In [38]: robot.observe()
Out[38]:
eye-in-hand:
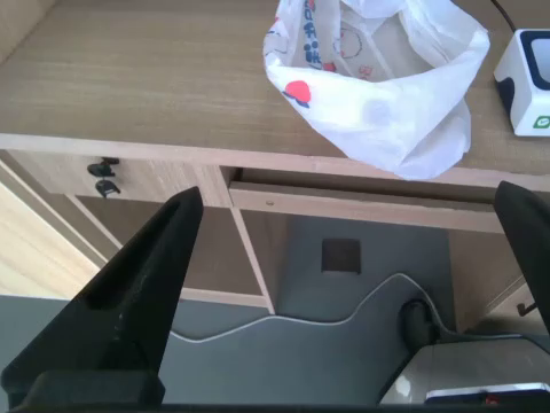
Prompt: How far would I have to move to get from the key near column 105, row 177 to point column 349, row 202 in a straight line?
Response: ~13.4 in

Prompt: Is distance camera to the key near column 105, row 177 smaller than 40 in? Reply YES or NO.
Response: YES

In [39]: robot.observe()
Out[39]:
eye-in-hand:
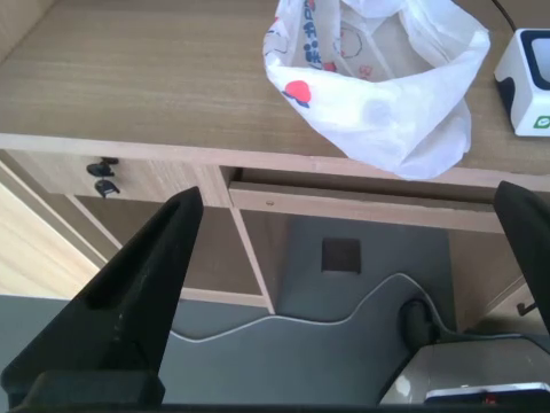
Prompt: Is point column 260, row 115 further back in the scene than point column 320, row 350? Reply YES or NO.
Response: NO

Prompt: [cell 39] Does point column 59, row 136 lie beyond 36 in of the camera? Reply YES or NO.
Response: NO

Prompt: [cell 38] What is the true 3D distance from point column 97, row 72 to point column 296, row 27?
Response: ~11.0 in

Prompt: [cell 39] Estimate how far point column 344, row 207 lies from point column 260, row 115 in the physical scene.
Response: ~6.7 in

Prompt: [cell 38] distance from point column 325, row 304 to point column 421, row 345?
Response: ~10.7 in

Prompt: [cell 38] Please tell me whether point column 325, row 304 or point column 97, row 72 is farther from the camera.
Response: point column 325, row 304

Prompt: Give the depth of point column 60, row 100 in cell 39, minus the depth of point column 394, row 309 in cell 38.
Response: -20.3 in

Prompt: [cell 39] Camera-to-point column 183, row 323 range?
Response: ~42.5 in

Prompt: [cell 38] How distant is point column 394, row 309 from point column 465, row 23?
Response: ~30.6 in

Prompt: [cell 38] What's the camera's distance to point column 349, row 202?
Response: ~20.5 in

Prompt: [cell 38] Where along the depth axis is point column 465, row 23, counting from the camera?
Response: ~17.8 in

